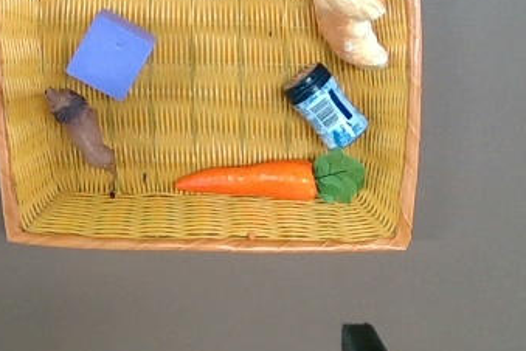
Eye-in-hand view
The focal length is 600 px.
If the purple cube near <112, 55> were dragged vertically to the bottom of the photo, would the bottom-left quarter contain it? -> Yes
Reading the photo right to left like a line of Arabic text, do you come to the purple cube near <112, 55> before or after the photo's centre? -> After
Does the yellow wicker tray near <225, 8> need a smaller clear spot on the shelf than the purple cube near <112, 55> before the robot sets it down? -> No
